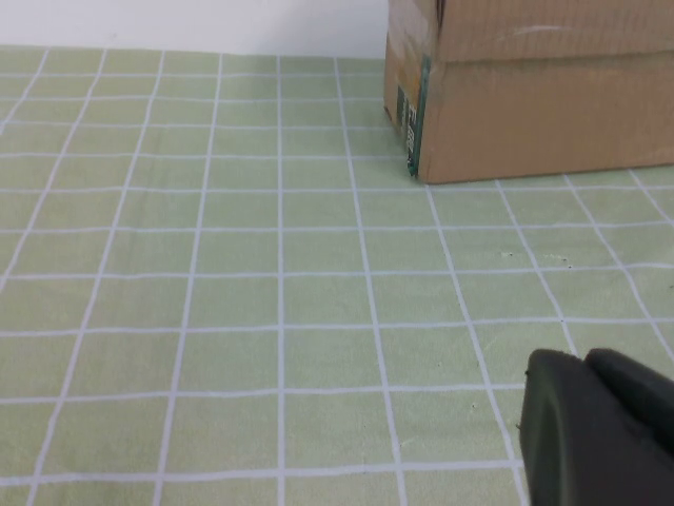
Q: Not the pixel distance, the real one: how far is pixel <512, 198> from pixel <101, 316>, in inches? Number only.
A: 10.2
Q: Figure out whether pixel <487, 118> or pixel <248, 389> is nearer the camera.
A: pixel <248, 389>
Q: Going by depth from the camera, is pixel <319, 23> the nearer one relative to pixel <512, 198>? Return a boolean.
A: False
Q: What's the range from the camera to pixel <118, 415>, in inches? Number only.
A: 11.1
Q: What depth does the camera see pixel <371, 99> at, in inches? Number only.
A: 20.1
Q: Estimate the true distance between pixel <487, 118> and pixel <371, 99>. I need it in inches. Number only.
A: 5.6
